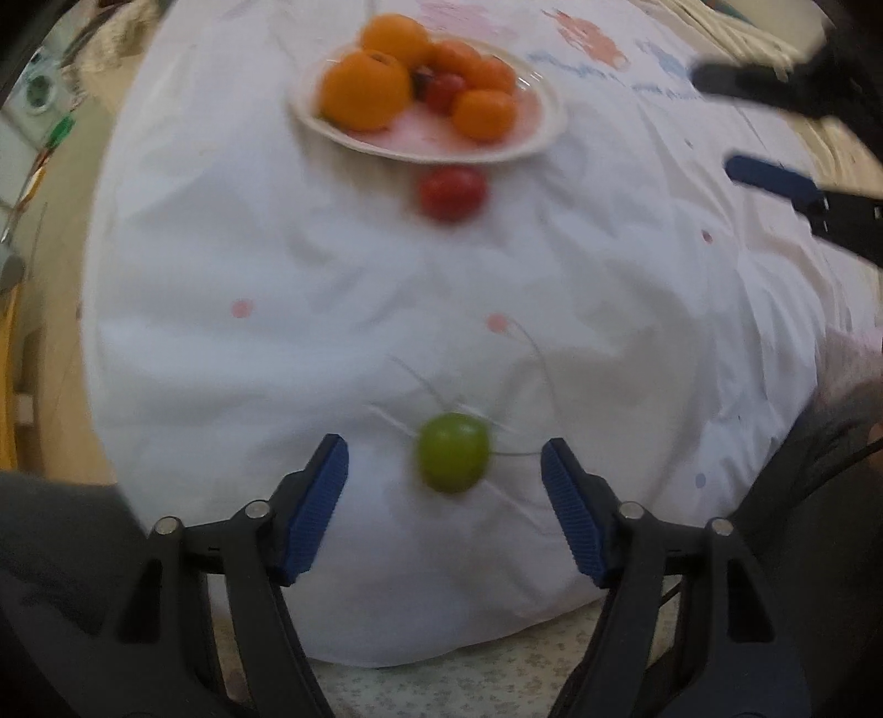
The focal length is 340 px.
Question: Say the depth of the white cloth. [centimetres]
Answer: 15 cm

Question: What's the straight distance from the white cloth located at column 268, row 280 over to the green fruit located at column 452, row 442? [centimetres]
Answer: 12 cm

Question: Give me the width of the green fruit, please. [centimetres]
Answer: 3 cm

